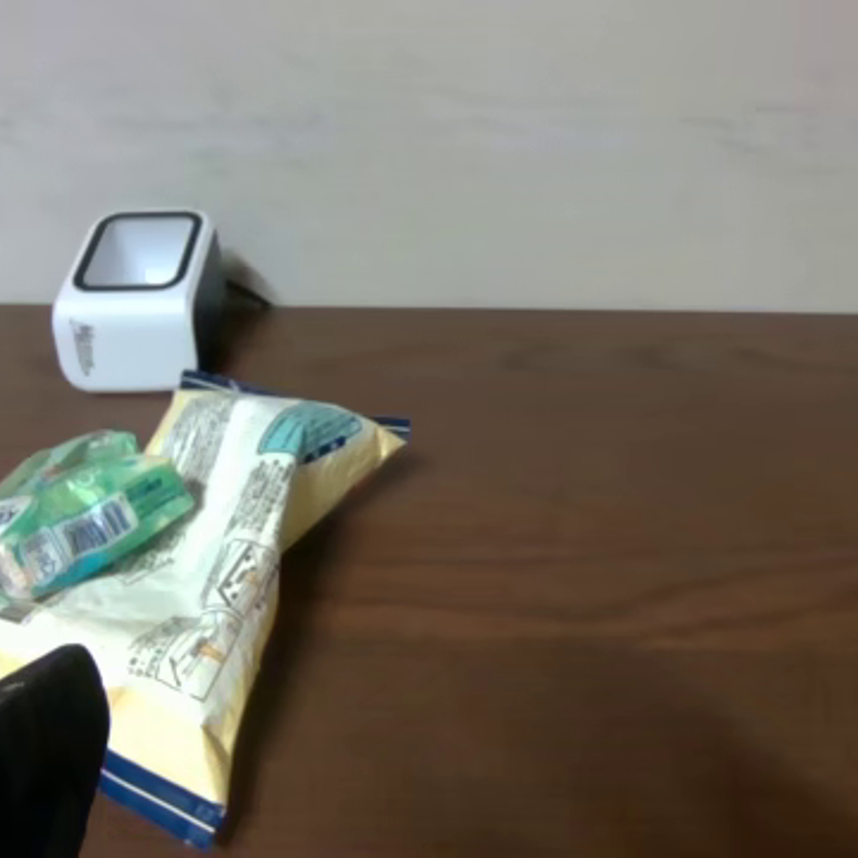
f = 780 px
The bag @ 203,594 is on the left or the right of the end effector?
left
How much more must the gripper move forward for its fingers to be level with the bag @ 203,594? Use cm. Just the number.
15.3
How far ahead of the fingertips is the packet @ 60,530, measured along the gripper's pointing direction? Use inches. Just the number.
6.8
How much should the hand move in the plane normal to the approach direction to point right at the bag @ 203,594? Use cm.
10.0 to the left / 9.8 down
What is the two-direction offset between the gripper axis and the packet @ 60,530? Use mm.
158 to the left / 84 down
